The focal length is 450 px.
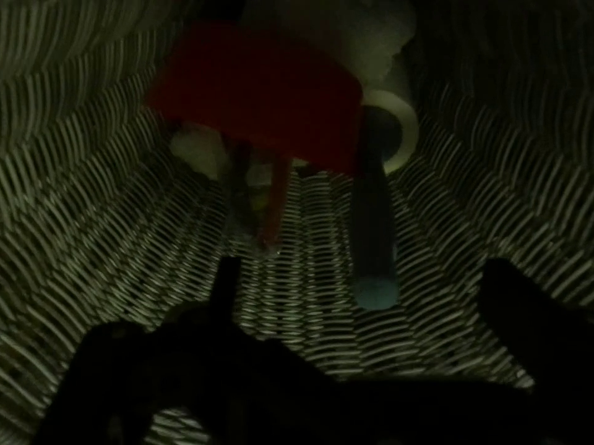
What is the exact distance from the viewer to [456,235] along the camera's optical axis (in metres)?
0.270

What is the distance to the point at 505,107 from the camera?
0.237 m

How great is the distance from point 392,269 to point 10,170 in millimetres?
167

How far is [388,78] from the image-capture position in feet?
0.885

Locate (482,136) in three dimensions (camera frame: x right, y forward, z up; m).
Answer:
(0.105, 0.262, 0.048)

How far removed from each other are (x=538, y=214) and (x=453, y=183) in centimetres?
7.0

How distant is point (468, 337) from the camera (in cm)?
23.6

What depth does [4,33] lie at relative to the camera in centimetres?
15.4

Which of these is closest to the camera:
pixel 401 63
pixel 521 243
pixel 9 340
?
pixel 9 340

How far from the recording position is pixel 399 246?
0.301 metres

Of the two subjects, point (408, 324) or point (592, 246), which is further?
point (408, 324)

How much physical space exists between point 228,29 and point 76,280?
14.4cm

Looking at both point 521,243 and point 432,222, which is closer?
point 521,243

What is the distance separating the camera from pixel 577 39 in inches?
6.61

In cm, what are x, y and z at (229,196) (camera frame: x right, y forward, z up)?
(-4.6, 30.6, 1.8)

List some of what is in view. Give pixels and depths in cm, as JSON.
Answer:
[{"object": "lint roller", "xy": [375, 229], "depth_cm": 19.6}]

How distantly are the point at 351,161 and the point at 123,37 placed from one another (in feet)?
0.485

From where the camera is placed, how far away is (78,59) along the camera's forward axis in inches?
8.44
